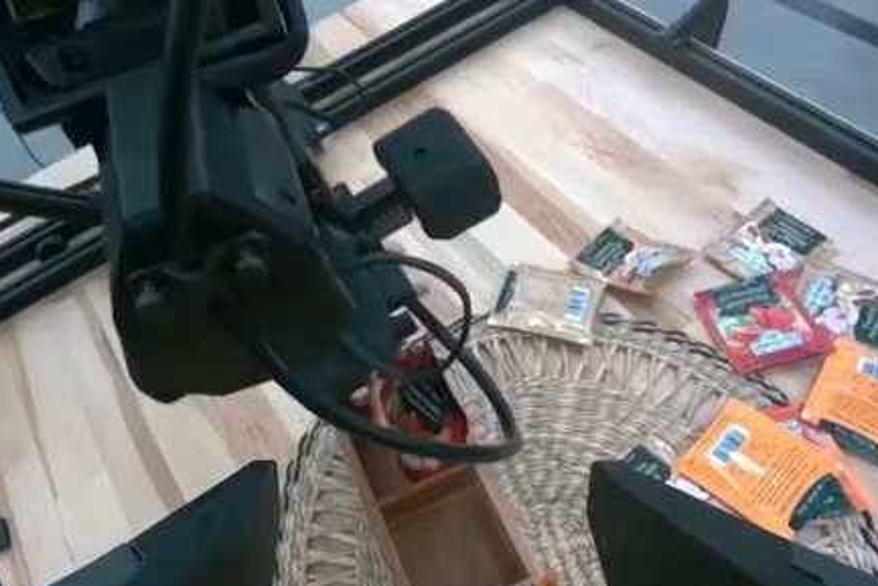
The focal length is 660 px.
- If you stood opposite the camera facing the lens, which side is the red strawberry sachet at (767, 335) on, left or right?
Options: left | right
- left
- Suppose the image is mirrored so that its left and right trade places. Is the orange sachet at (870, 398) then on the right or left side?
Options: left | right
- left
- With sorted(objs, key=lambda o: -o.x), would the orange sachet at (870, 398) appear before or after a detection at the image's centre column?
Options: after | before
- before
